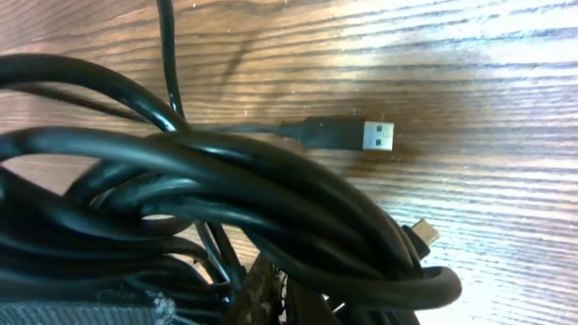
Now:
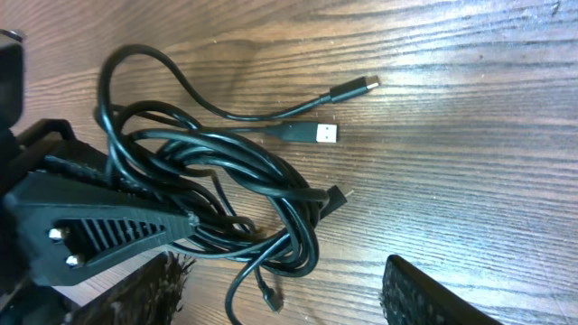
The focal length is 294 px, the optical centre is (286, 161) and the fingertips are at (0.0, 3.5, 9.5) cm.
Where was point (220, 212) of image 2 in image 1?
[216, 277]
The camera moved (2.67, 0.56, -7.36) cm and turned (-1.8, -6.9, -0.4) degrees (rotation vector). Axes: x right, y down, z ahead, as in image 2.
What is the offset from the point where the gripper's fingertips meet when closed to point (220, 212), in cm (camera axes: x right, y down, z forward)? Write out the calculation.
Same point in image 1: (216, 277)
Lens distortion: small
Corrected for the turn = (216, 277) rotated by (1.8, 6.9, 0.4) degrees = (252, 264)
Shift in y = 264 − 212 = 52 px
Pixels from centre = 264 − 161 = 103 px
Depth = (focal length × move down − pixels from centre × move ahead) ÷ shift = (294 × 0.56 − 103 × (-7.36)) ÷ 52 = (164.64 − (-758.08)) ÷ 52 = 922.72 ÷ 52 = 17.7 cm
Right of the camera = (x − centre x) × depth ÷ focal length = (220 − 286) × 17.7 ÷ 294 = -4.0 cm
Down from the camera = (y − centre y) × depth ÷ focal length = (212 − 161) × 17.7 ÷ 294 = 3.1 cm
From the fingertips = (right, down, depth) − fingertips = (-4.0, 3.1, 17.7) − (0.0, 3.5, 9.5) = (-4.0, -0.4, 8.2) cm
Is that point where the fingertips would close? no
